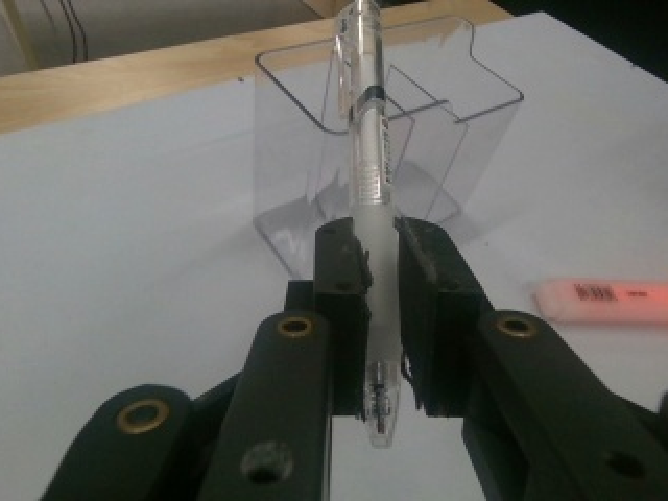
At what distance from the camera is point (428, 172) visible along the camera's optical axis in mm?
228

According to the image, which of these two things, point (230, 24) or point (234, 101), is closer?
point (234, 101)

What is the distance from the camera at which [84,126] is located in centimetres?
30.0

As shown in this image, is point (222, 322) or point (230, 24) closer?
point (222, 322)

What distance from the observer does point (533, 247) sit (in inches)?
11.33

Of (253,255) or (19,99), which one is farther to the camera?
(19,99)

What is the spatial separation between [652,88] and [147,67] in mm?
488

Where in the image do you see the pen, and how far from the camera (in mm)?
[370, 155], 120 mm

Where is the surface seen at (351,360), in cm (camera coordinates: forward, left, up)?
(8.1, -0.3, -2.0)

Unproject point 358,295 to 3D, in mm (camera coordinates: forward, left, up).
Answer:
(80, -4, -8)

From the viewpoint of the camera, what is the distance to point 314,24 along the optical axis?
1.582 feet

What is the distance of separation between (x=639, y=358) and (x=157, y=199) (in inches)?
11.24

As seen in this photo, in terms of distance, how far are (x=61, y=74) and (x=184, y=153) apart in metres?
0.163

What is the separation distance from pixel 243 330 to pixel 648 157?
36.0 cm

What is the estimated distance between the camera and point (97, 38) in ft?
5.295

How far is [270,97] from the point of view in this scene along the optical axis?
189mm

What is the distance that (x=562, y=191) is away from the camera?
32.9 centimetres

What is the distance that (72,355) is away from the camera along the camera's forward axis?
0.662 ft
